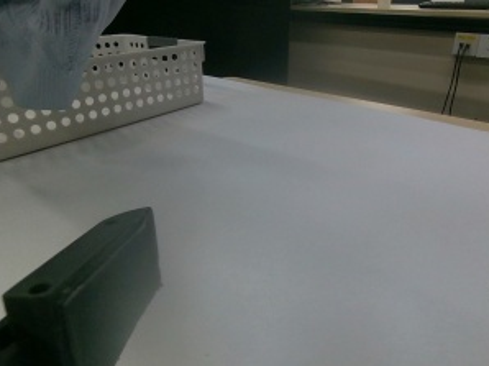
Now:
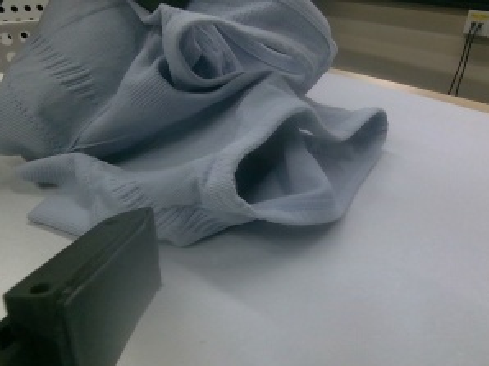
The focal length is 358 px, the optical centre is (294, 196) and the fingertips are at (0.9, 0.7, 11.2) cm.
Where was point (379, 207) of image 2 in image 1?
[371, 216]
